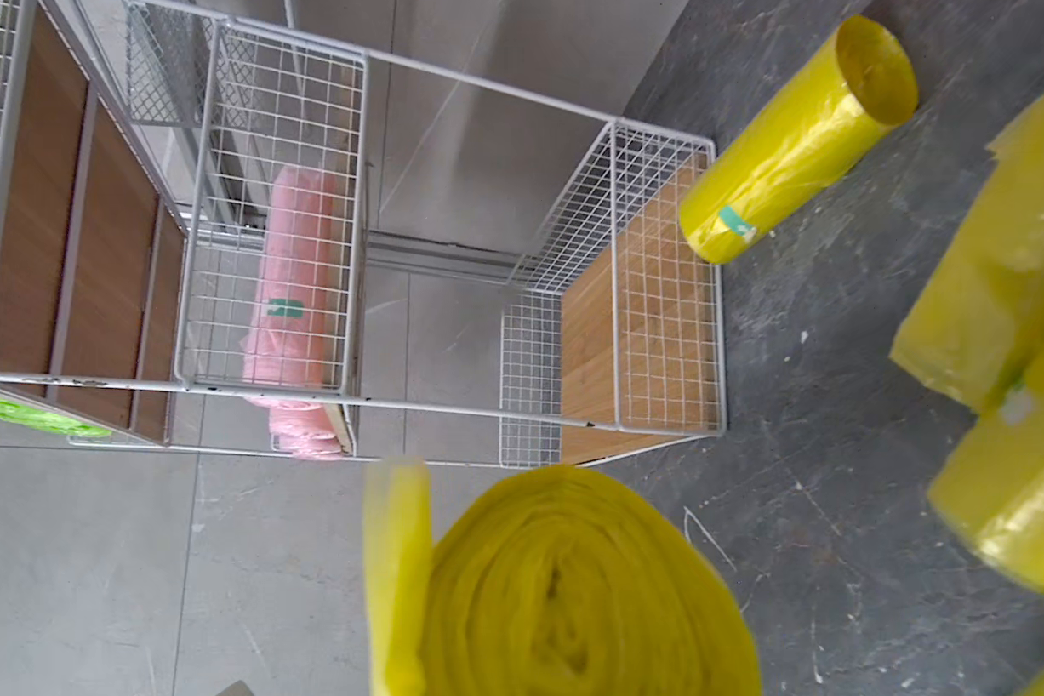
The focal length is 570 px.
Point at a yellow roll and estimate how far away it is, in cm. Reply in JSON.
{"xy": [847, 99], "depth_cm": 24.7}
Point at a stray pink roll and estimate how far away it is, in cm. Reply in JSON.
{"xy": [303, 436], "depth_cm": 46.3}
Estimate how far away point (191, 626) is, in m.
0.67
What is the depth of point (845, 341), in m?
0.29
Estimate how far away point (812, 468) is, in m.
0.31
